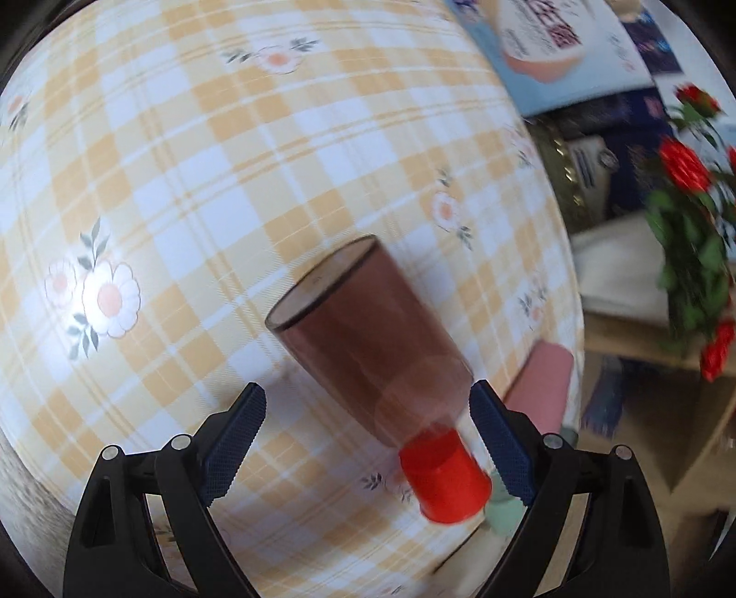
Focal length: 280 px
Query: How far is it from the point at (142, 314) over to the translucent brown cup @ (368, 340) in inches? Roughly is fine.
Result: Approx. 5 inches
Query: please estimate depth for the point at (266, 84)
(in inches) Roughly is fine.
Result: Approx. 5 inches
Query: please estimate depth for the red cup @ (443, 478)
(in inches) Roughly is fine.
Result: Approx. 6 inches
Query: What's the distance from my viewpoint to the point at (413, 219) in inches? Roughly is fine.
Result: Approx. 7 inches
